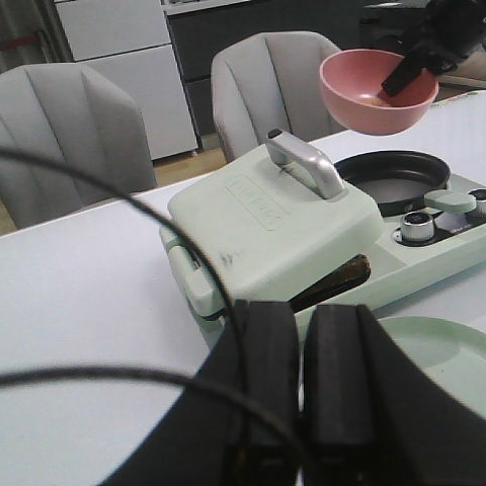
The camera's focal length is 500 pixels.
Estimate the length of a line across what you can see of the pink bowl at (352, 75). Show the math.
Actual size: about 12.4 cm
Edge pixels: (321, 87), (434, 97)
Size in pixels = sqrt((434 - 321)^2 + (97 - 87)^2) = 113 px
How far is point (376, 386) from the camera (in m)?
0.084
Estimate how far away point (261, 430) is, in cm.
7.7
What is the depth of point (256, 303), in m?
0.112
